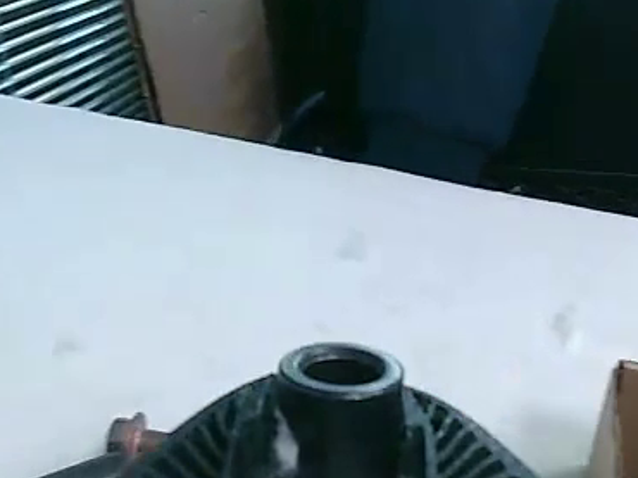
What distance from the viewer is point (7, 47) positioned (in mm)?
924

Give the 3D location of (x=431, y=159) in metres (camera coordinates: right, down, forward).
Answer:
(0.072, -0.051, 0.497)

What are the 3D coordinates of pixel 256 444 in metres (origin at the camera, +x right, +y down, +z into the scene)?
(-0.009, 0.029, 0.110)

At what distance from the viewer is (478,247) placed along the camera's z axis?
40.1cm

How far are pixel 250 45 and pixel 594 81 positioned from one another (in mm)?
916

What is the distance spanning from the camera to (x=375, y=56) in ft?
1.631

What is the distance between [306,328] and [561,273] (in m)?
0.135

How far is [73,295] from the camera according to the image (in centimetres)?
35.9

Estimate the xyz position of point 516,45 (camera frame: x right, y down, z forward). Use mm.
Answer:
(118, -115, 464)

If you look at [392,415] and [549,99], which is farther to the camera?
[549,99]

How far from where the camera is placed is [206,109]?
125.9 cm

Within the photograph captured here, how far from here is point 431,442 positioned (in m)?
0.109

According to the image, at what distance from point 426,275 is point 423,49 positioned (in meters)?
0.166

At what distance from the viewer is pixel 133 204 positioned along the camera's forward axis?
43.3cm

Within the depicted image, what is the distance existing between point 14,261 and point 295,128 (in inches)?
17.38

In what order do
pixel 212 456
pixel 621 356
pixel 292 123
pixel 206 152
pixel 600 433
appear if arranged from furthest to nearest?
pixel 292 123
pixel 206 152
pixel 621 356
pixel 600 433
pixel 212 456

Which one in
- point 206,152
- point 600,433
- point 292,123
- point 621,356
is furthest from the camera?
point 292,123

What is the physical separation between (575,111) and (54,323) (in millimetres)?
413

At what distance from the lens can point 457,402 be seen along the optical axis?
0.995 ft

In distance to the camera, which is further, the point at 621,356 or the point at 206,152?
the point at 206,152

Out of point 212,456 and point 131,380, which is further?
point 131,380

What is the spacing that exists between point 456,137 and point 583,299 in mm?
159

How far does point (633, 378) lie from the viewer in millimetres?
250
